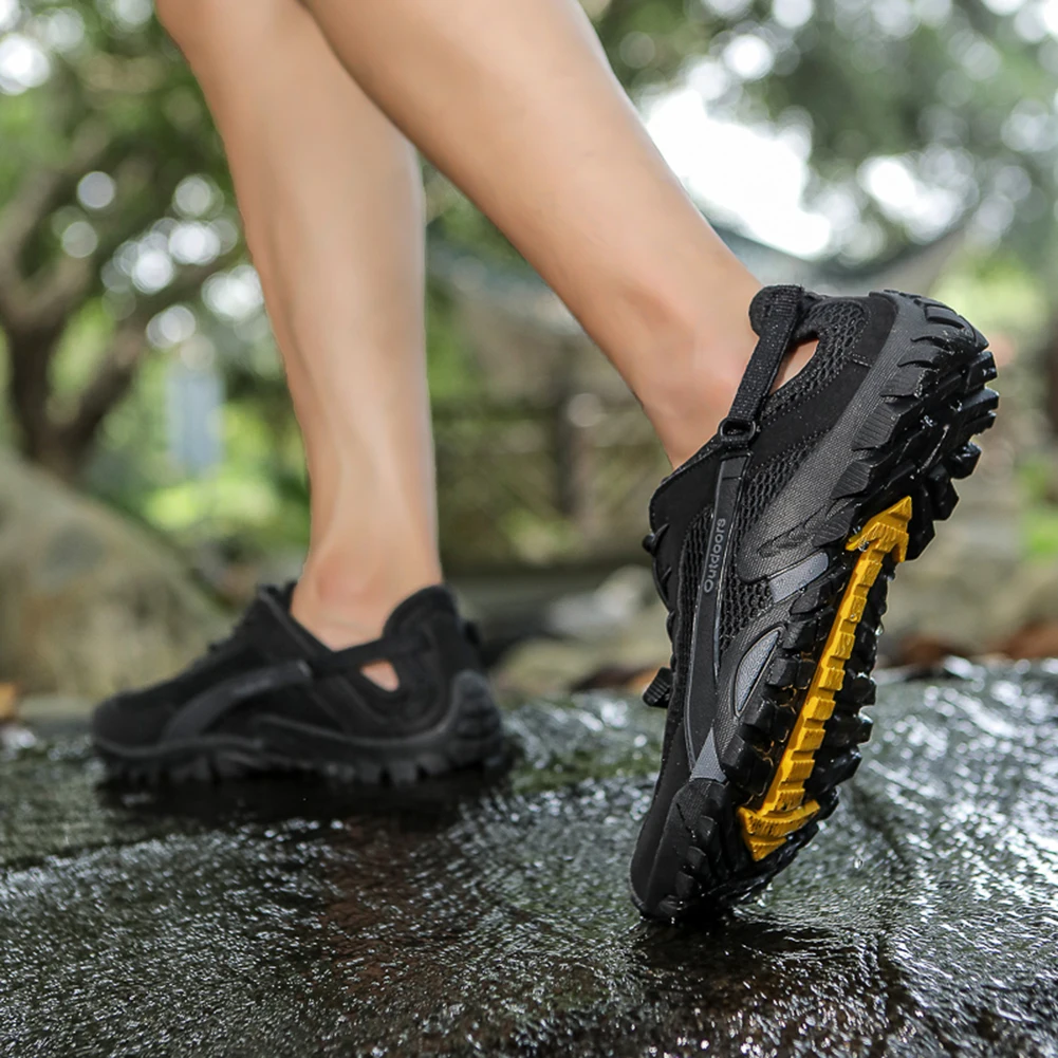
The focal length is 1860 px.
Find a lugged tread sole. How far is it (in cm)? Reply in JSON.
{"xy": [866, 492], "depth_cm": 72.2}
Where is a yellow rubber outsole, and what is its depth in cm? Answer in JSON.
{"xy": [824, 687], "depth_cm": 72.2}
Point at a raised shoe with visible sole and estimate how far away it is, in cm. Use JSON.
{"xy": [793, 579], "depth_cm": 72.5}
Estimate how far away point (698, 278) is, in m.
0.775
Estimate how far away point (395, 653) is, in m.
0.995
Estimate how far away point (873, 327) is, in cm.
74.7
